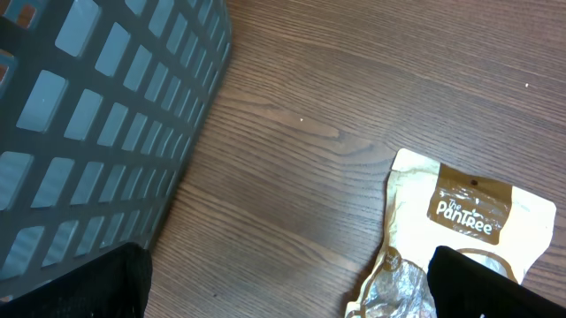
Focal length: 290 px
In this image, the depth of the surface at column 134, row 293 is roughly 9.0 centimeters.
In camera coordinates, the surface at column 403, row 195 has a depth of 28.3 centimeters.
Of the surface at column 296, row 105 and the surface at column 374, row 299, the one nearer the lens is the surface at column 374, row 299.
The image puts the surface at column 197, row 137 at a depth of 31.5 centimeters.
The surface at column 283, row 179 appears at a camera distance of 31.9 centimeters.
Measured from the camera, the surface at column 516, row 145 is 29.5 centimeters away.
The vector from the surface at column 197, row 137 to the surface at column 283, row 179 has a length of 10.5 centimeters.
